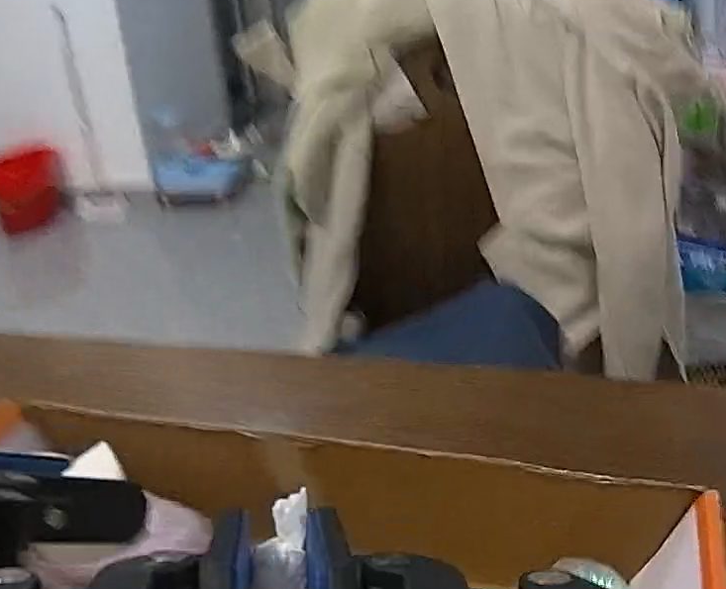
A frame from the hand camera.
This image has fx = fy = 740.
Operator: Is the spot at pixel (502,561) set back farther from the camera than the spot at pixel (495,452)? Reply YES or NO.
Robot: NO
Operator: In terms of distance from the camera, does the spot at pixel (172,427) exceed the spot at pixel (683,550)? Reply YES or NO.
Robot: YES
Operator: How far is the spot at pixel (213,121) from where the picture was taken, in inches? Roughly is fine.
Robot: 129 in
